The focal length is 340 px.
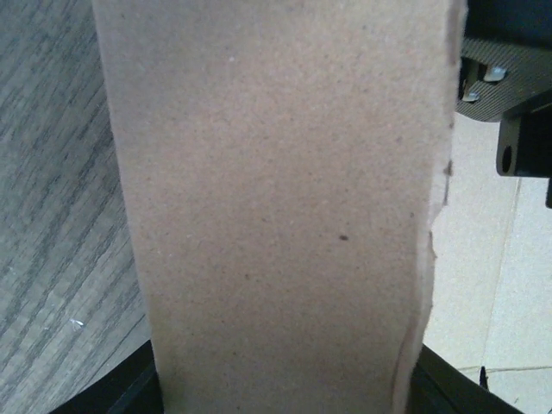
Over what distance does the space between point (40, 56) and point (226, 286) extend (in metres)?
0.124

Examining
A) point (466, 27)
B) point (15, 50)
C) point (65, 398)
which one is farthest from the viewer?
point (65, 398)

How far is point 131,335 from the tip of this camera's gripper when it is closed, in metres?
0.104

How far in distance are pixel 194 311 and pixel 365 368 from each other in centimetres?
3.6

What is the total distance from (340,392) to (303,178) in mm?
46

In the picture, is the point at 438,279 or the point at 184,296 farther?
the point at 438,279

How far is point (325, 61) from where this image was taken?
0.055m

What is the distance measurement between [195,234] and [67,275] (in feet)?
0.400

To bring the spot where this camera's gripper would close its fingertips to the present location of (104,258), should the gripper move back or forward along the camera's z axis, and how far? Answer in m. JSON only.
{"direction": "forward", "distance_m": 0.057}

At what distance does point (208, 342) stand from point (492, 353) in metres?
0.200

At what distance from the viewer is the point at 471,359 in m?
0.198

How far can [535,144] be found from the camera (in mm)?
84

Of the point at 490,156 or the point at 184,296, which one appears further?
the point at 490,156

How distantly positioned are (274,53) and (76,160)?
118mm

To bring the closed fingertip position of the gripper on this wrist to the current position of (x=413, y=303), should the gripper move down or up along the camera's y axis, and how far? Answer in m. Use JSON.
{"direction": "up", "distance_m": 0.017}

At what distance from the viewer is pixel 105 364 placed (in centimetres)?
16.7

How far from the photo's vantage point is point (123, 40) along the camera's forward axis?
5.4 cm

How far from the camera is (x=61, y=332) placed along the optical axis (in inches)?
6.26

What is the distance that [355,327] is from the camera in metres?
0.065

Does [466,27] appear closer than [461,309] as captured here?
Yes

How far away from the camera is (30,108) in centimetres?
13.1

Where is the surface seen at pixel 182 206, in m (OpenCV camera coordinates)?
(-0.018, -0.001, 0.062)

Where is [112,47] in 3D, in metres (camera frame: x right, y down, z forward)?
(-0.027, -0.026, 0.054)

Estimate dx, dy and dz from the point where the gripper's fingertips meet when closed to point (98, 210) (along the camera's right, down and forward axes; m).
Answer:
(-0.079, -0.034, 0.050)

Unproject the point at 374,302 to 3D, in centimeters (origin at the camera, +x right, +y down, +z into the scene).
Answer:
(1.8, 1.7, 6.4)

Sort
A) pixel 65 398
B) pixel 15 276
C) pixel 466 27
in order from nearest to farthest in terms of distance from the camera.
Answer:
pixel 466 27, pixel 15 276, pixel 65 398

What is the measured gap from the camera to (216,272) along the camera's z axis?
6.5 cm
